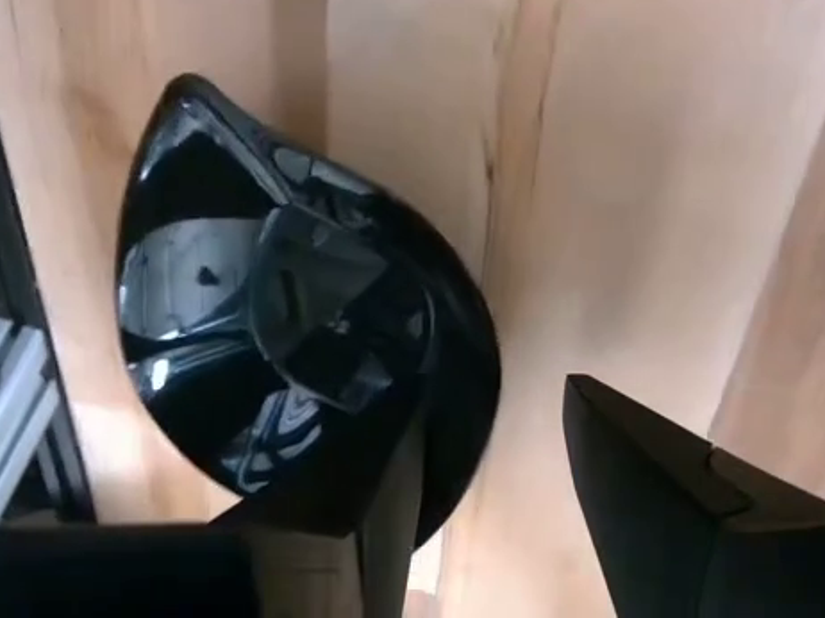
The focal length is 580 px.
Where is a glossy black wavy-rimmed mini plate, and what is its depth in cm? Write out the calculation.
Pixel: (306, 331)
Opposite edges: (120, 238), (479, 459)
Size in the image = √((479 − 120)² + (459 − 238)²) = 422 px
Actual size ≈ 7.6 cm
Distance from the camera = focal length × actual size ÷ size in the image = 580 × 7.6 ÷ 422 = 10.4 cm
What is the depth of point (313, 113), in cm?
11.7
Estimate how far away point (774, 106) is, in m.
0.092
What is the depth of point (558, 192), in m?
0.108
